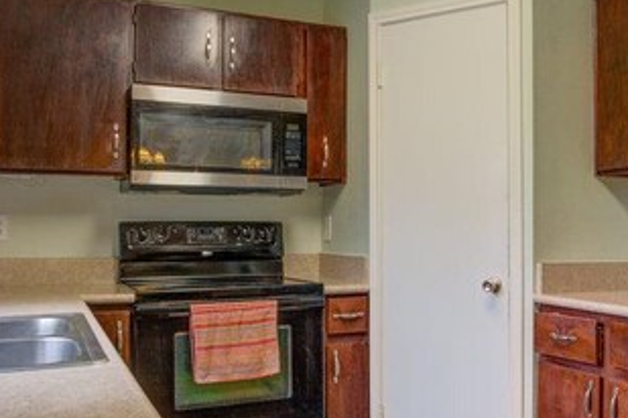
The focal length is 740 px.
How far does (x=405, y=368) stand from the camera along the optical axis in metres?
3.06

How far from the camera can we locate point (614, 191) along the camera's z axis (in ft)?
9.42

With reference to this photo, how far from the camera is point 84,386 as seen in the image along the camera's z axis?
1.28m

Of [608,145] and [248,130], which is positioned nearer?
[608,145]

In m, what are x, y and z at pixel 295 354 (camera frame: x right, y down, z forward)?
(-0.07, 0.59, 3.07)

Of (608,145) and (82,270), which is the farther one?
(82,270)

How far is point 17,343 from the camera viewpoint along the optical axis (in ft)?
6.43

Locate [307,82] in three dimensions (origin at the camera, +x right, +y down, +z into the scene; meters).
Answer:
(-0.02, -0.57, 3.43)

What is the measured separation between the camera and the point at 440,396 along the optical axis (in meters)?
2.95

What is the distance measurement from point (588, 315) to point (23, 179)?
242cm

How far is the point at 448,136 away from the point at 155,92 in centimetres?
120

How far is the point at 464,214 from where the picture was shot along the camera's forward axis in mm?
2883

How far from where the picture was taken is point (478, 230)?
283 cm

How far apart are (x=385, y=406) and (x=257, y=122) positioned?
4.41 feet

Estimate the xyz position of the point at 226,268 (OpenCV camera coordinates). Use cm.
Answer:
(-39, 28, 352)

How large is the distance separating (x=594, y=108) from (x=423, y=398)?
1.36m

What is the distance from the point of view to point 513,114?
9.00ft

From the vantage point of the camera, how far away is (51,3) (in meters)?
3.16

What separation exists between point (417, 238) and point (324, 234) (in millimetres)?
802

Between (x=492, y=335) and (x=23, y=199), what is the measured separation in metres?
2.08
